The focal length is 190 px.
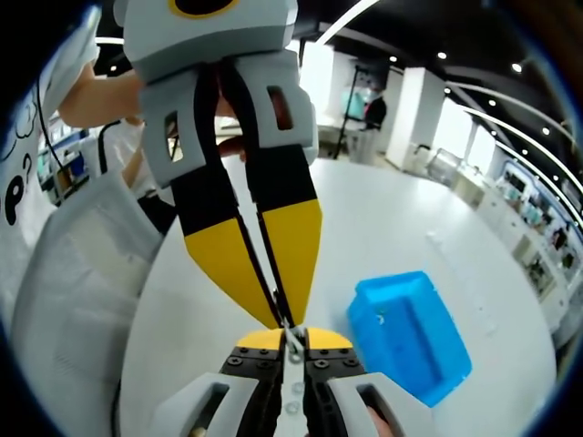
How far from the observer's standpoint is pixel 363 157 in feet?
6.589

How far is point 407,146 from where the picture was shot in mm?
2654

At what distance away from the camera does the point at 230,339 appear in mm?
191

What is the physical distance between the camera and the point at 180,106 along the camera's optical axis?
5.8 cm

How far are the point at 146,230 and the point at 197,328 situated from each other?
18.2 centimetres

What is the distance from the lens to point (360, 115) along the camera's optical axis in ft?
4.895

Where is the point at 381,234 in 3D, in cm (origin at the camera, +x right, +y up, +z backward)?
(18.7, -1.0, -38.7)

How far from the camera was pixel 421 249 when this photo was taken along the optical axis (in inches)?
14.21

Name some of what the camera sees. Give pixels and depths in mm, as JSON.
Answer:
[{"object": "blue container", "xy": [405, 332], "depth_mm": 210}, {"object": "thin silver tweezers", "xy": [291, 383], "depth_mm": 160}]

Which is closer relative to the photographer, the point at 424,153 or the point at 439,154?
the point at 439,154

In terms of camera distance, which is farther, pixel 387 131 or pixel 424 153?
pixel 387 131

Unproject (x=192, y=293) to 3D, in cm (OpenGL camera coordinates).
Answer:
(-14.2, -8.8, -22.7)

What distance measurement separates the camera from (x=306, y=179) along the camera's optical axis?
0.076 metres

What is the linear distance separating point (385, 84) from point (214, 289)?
1.862 metres

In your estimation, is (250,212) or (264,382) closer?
(264,382)

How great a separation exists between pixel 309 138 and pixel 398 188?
677 millimetres

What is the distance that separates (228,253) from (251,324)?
6.93 inches

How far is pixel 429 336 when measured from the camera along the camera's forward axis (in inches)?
7.46
